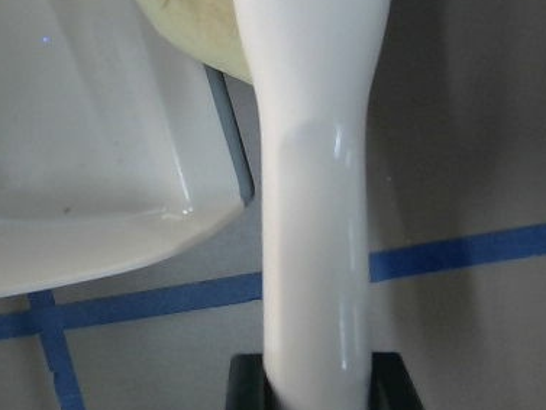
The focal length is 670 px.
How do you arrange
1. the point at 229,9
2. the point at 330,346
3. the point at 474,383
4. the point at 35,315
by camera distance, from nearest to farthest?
the point at 330,346 → the point at 229,9 → the point at 474,383 → the point at 35,315

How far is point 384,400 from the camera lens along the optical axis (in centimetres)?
14.1

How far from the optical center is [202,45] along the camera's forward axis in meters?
0.191

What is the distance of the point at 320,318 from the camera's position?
0.145 m

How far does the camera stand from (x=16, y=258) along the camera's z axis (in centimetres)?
22.8

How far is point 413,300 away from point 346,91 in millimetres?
99

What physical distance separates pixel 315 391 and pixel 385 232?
8.4 cm

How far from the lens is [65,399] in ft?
0.845

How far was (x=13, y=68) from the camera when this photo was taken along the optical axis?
218mm

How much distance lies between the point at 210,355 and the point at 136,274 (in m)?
0.039

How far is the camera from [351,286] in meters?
0.146

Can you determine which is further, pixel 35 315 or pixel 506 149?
pixel 35 315

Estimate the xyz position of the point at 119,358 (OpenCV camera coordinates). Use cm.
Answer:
(-5.6, 5.6, 24.9)

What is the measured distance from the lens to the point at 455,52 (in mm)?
200

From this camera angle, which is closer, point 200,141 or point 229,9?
point 229,9

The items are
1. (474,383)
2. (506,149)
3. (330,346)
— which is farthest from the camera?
(474,383)

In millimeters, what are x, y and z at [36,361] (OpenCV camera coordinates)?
(-88, 58, 256)

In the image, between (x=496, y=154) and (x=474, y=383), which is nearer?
(x=496, y=154)

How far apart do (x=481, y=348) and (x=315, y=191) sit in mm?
109

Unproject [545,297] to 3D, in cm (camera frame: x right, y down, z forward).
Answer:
(8.6, 2.9, 21.5)

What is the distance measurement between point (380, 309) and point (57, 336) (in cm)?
11.9

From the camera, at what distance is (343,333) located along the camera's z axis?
0.145m

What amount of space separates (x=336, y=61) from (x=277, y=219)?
0.037 m
